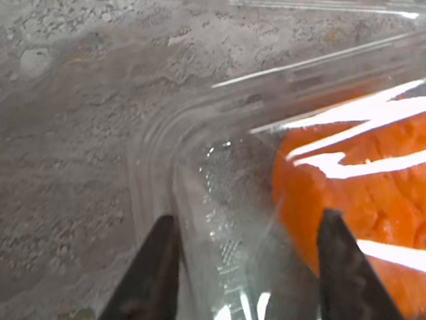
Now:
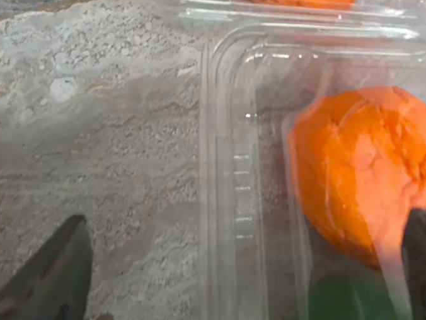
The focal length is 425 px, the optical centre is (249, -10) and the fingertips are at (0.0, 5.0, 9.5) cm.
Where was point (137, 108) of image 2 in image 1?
[121, 83]
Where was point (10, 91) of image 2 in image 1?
out of view
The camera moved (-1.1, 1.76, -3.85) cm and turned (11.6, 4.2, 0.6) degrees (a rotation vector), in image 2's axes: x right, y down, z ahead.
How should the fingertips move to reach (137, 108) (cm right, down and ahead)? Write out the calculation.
Match in image 1: (121, 83)
Lens distortion: small
Without the rotation = (121, 83) rotated by (-11.6, -4.2, -0.6) degrees = (77, 184)
Parallax in y = 184 − 108 = 76 px
Pixels from centre = 184 − (-10) = 194 px
Depth = (focal length × move down − pixels from centre × move ahead) / parallax = (425 × 1.76 − 194 × (-3.85)) / 76 = (748 − (-746.9)) / 76 = 1494.9 / 76 = 19.7 cm
Right of the camera ≈ -5.2 cm
Down from the camera ≈ 5.1 cm
Offset = (right, down, depth) − fingertips = (-5.2, 5.1, 19.7) − (0.0, 5.0, 9.5) = (-5.2, 0.1, 10.2) cm
Is that point where the fingertips would close? no
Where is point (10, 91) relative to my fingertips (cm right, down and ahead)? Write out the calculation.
Match in image 1: out of view, so can't triangulate
Depth ≈ 17.8 cm
Right of the camera ≈ -10.0 cm
Down from the camera ≈ 3.9 cm
Offset = (right, down, depth) − fingertips = (-10.0, 3.9, 17.8) − (0.0, 5.0, 9.5) = (-10.0, -1.1, 8.3) cm
Is that point where the fingertips would close? no
